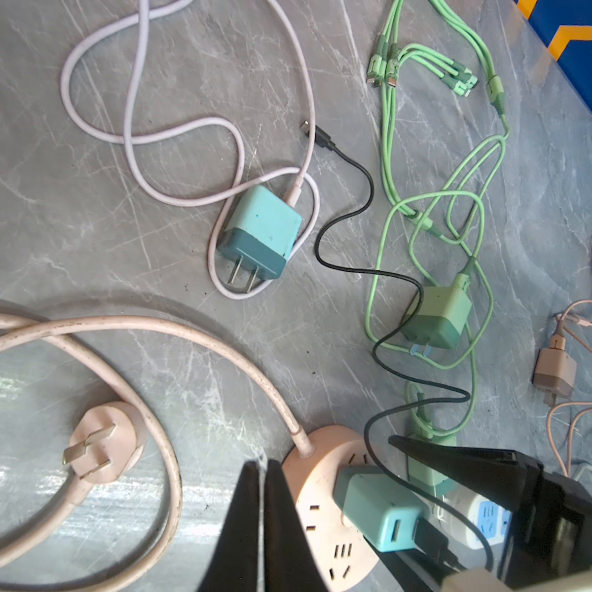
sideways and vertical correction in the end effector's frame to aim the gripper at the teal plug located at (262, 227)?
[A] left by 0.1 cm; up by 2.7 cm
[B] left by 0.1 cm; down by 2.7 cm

[A] left by 0.1 cm; up by 2.7 cm

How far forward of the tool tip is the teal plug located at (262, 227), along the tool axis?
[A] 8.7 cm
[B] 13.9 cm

[B] 13.9 cm

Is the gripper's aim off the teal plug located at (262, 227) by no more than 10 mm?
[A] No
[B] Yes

[A] No

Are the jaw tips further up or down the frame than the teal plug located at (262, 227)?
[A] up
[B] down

[B] down

